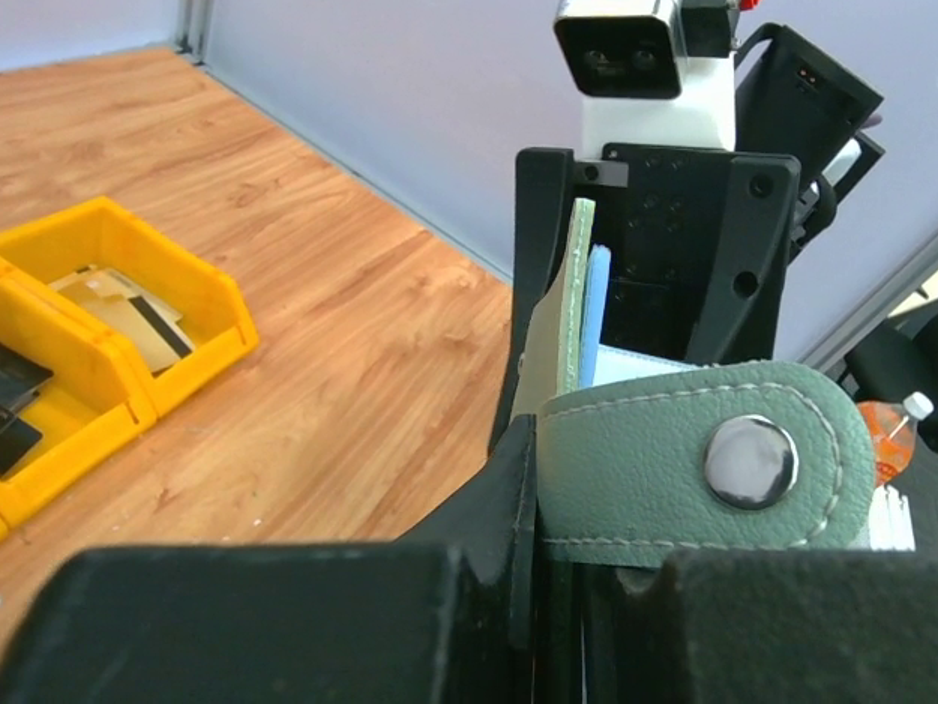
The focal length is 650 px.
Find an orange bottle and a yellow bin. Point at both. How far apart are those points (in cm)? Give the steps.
Orange bottle: at (893, 419), depth ~ 83.6 cm
Yellow bin: at (93, 234), depth ~ 57.9 cm
Difference in the image plane ~ 87.3 cm
Depth difference = 83.6 - 57.9 = 25.7 cm
Total distance = sqrt(difference in the image plane**2 + depth difference**2) = sqrt(87.3**2 + 25.7**2) = 91.0 cm
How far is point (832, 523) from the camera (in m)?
0.065
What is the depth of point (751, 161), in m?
0.215
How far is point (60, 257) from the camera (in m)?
0.557
